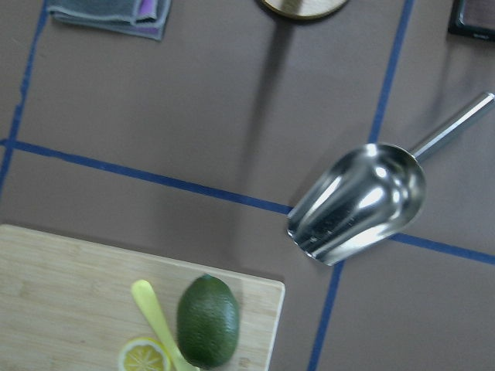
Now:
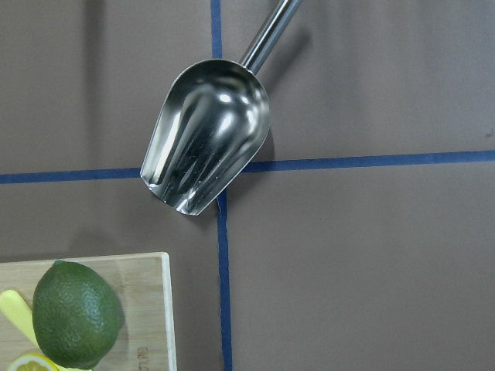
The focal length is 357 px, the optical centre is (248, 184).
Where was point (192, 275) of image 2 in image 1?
[299, 308]
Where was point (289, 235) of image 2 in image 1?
[390, 299]
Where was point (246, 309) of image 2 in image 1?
[336, 348]
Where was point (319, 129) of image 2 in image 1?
[443, 218]
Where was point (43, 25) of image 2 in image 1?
[226, 48]
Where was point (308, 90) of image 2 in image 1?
[445, 182]
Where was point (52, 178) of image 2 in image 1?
[199, 189]
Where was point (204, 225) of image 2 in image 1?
[321, 269]
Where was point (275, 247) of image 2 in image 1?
[376, 305]
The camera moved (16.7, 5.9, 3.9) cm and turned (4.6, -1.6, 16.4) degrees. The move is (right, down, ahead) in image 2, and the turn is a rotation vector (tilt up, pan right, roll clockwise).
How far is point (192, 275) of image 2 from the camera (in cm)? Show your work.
Same point in image 1: (299, 308)
Lens distortion: small
With the camera's turn undone = (299, 308) rotated by (-4.6, 1.6, -16.4) degrees = (349, 320)
Disparity in x = 349 - 192 = 157 px
Pixels from centre = 349 - 248 = 101 px
Depth = (focal length * move right - pixels from centre * move ahead) / disparity = (357 * 16.7 - 101 * 3.9) / 157 = (5961.9 - 393.9) / 157 = 5568 / 157 = 35.5 cm
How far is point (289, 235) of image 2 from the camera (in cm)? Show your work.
Same point in image 1: (390, 299)
Lens distortion: small
With the camera's turn undone = (390, 299) rotated by (-4.6, 1.6, -16.4) degrees = (437, 284)
Disparity in x = 437 - 289 = 148 px
Pixels from centre = 437 - 248 = 189 px
Depth = (focal length * move right - pixels from centre * move ahead) / disparity = (357 * 16.7 - 189 * 3.9) / 148 = (5961.9 - 737.1) / 148 = 5224.8 / 148 = 35.3 cm
